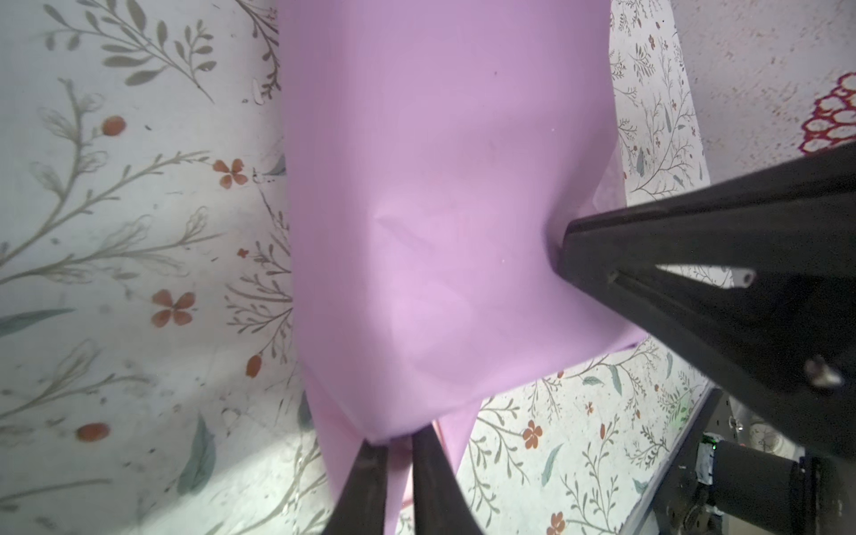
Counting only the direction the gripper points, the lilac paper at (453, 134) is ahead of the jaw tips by 1.1 in.
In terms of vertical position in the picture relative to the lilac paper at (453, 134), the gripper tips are further down.
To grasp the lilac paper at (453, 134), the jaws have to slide right.
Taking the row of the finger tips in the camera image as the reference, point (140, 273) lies above it.
